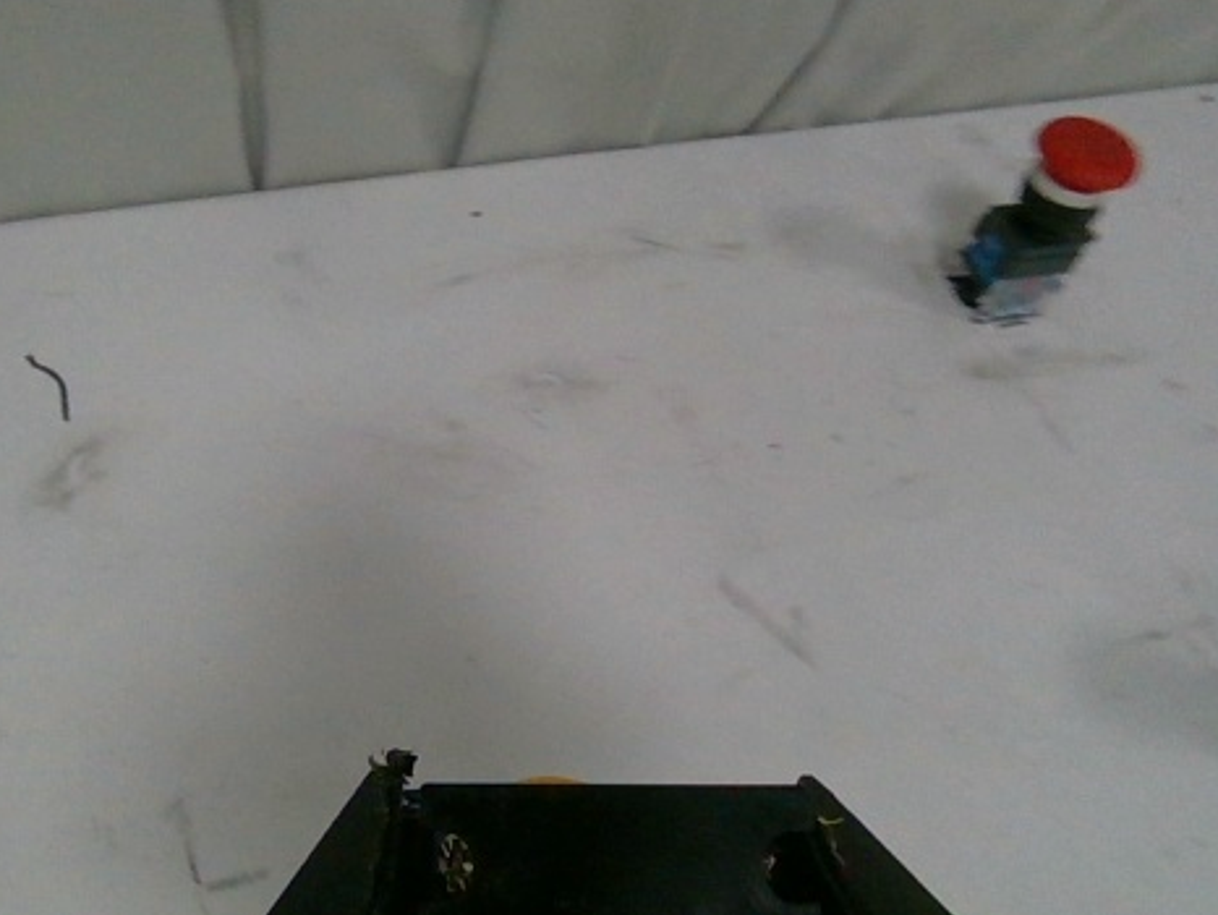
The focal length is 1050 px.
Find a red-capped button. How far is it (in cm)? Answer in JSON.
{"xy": [1091, 158], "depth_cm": 37.5}
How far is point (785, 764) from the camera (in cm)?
32.0
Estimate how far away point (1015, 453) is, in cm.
39.4
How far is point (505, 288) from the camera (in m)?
0.415
